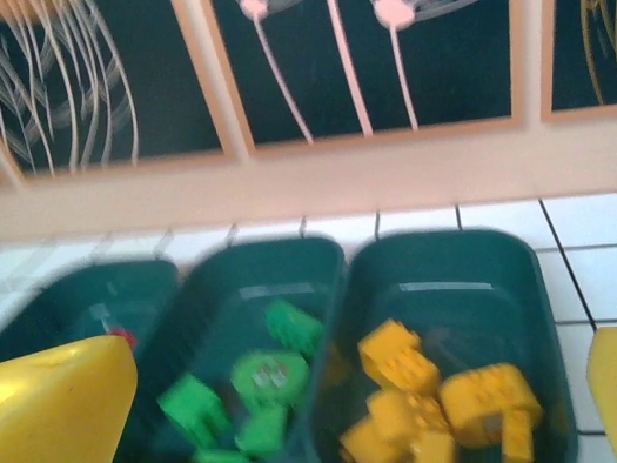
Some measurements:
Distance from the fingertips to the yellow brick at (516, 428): 9.9 in.
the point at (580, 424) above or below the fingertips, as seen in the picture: Below.
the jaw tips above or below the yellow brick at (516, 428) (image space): Above.
